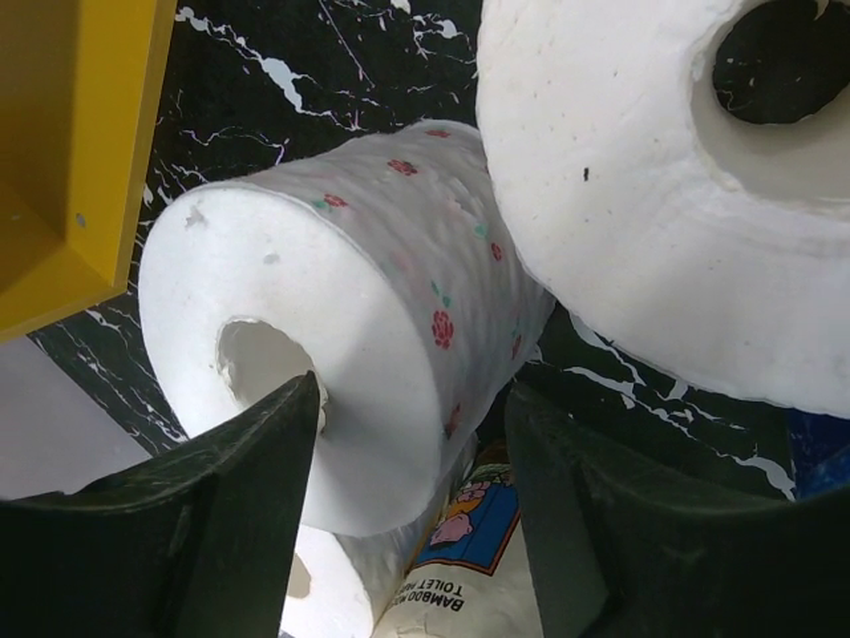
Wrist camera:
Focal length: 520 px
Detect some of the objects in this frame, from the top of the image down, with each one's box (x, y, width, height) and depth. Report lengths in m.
1. white toilet paper roll: [478, 0, 372, 416], 0.088 m
2. yellow box: [0, 0, 177, 340], 0.286 m
3. white toilet paper roll: [139, 122, 415, 414], 0.113 m
4. white toilet paper roll: [280, 435, 197, 203], 0.203 m
5. toilet paper package: [373, 441, 170, 197], 0.186 m

